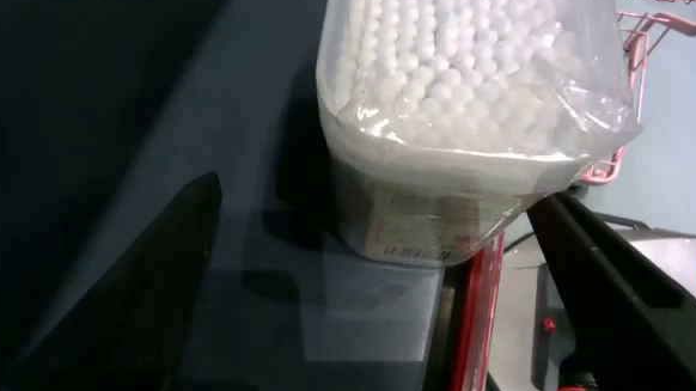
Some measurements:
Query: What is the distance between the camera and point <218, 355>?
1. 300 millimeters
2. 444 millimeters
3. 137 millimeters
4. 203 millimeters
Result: 3.
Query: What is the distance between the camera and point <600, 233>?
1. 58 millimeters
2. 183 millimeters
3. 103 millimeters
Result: 3.
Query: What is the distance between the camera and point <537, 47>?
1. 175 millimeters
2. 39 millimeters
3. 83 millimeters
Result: 3.
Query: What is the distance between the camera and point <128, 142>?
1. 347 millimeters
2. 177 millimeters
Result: 2.
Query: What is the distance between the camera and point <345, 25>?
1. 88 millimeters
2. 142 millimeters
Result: 1.
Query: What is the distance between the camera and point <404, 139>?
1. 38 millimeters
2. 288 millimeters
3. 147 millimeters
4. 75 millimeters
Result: 4.
